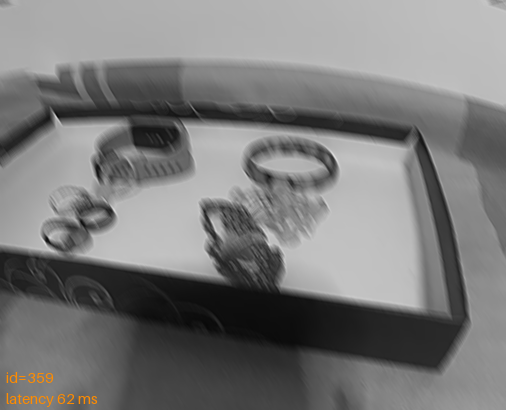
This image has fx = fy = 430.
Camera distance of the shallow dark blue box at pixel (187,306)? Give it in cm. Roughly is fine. 17 centimetres.
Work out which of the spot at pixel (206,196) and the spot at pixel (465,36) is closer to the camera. The spot at pixel (206,196).
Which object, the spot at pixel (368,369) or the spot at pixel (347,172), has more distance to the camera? The spot at pixel (347,172).
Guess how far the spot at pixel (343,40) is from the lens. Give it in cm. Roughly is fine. 35 centimetres.
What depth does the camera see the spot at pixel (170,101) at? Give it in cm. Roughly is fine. 40 centimetres.
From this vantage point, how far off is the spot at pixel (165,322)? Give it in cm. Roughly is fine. 17 centimetres.
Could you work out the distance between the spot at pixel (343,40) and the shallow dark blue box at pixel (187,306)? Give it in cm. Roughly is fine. 29 centimetres.
